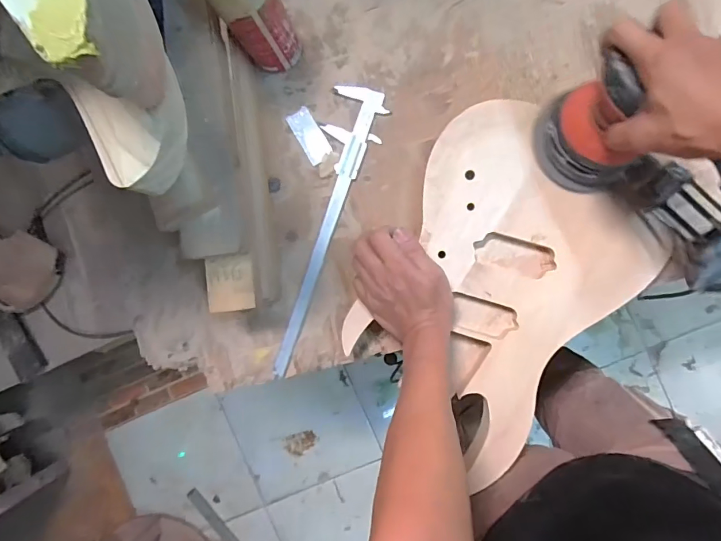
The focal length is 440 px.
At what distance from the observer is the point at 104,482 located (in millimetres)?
1703

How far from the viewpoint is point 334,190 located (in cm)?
57.9

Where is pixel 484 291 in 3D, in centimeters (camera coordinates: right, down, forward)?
(14.6, 2.5, 51.1)

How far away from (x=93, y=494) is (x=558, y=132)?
1.955 metres

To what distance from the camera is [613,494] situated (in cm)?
40.2

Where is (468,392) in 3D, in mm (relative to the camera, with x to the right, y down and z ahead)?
(127, 143, 509)

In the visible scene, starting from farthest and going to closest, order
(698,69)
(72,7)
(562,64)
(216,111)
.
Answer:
(562,64)
(216,111)
(698,69)
(72,7)

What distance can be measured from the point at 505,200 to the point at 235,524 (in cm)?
133.1

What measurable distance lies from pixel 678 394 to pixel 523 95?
1.105 metres

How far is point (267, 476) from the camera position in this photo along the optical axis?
134.1cm

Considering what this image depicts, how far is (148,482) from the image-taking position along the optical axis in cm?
143.3

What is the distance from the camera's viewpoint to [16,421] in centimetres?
128.3

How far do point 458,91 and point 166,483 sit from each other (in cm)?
149.3

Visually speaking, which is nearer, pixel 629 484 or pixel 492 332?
pixel 629 484

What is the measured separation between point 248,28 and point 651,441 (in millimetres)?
682

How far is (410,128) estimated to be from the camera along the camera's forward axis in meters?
0.567

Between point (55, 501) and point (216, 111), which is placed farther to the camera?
point (55, 501)

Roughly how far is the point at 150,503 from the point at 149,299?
45.60 inches

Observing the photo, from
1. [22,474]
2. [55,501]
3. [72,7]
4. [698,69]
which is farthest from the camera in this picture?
[55,501]

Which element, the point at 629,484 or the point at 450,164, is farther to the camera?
the point at 450,164

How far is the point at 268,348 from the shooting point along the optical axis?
0.603 metres

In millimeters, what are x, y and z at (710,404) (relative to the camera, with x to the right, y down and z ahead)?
(975, 372, 1189)

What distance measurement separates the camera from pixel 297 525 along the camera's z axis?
133.5 centimetres
